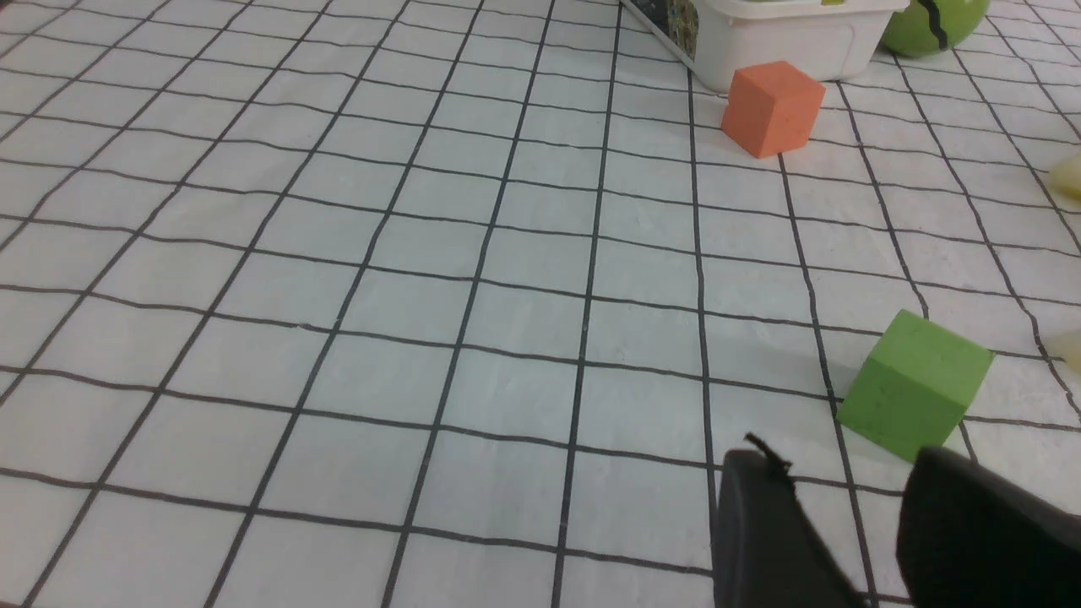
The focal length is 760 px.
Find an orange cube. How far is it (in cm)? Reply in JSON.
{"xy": [773, 105], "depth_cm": 39.1}
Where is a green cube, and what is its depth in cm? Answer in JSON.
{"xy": [917, 384], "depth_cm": 25.2}
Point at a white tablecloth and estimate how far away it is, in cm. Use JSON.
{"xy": [380, 295], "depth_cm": 30.5}
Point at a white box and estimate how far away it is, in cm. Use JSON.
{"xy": [785, 39], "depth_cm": 43.9}
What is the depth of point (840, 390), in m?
0.291
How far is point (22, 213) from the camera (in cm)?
32.1
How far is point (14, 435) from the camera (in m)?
0.242
